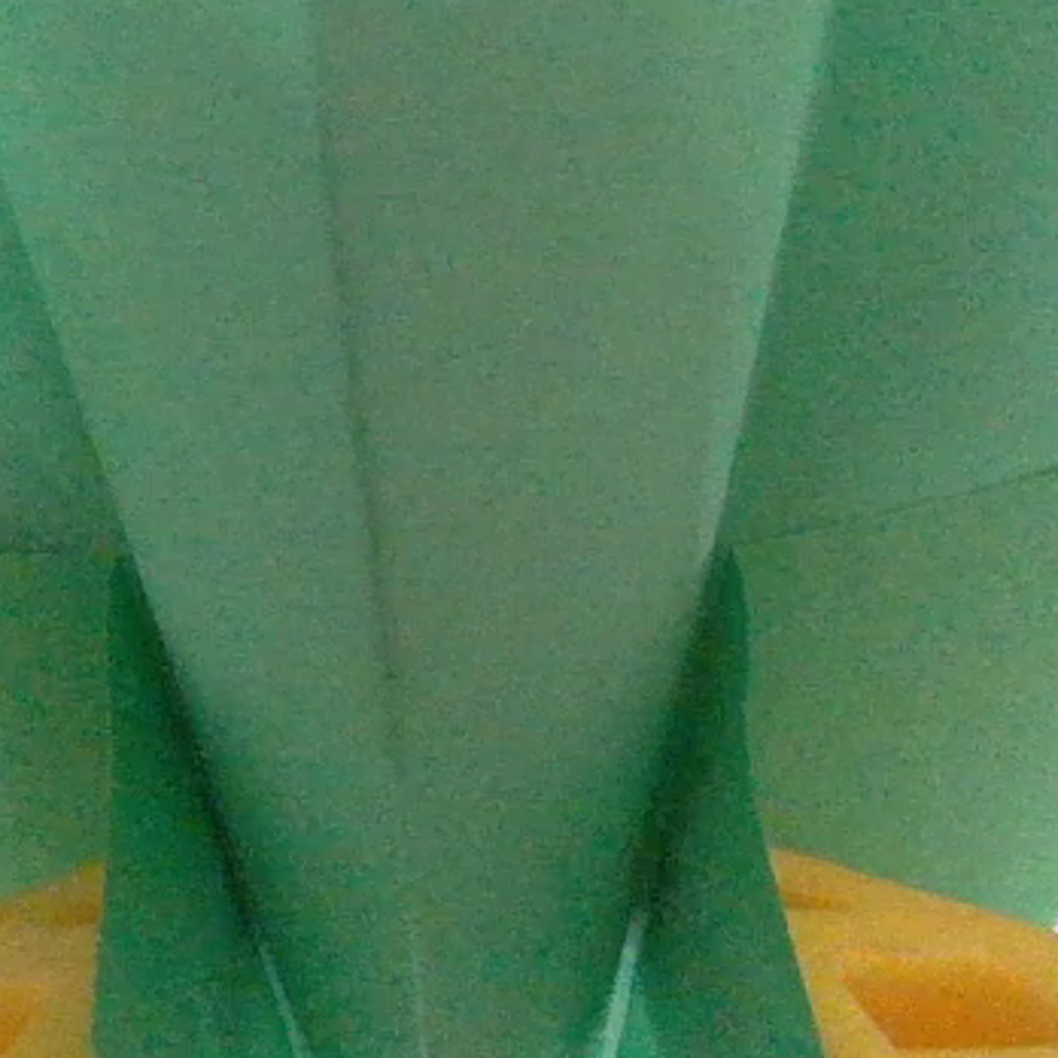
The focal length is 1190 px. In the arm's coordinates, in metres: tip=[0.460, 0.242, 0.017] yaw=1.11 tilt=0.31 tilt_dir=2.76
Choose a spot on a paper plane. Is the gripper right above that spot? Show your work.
Paper plane: pixel (454, 266)
Going straight down, the gripper lands at: (446, 898)
Error right in the image ≈ 0.001 m
Error up in the image ≈ 0.049 m
Image right, in the arm's axes = (cos(yaw), sin(yaw)) = (cos(1.11), sin(1.11)) = (0.445, 0.896)
Image up, in the arm's axes = (-sin(yaw), cos(yaw)) = (-0.896, 0.445)
Move = error right × image right + error up × image up = 0.001 × (0.445, 0.896) + 0.049 × (-0.896, 0.445) = (-0.043, 0.023) m
Goal = tip + move = (0.460, 0.242) + (-0.043, 0.023) = (0.417, 0.265) m
Length of the move = √((-0.043)² + 0.023²) = 0.049 m
Lined up (within 0.02 m)? 0.049 ≥ 0.02, so no
